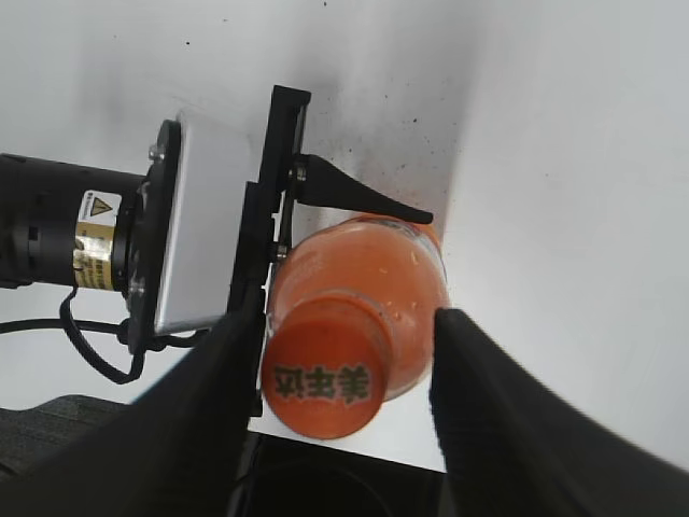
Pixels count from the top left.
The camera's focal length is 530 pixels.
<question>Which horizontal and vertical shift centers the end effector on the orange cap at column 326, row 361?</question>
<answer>left: 4 millimetres and down: 12 millimetres</answer>
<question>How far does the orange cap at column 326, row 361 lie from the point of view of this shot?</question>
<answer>approx. 137 millimetres</answer>
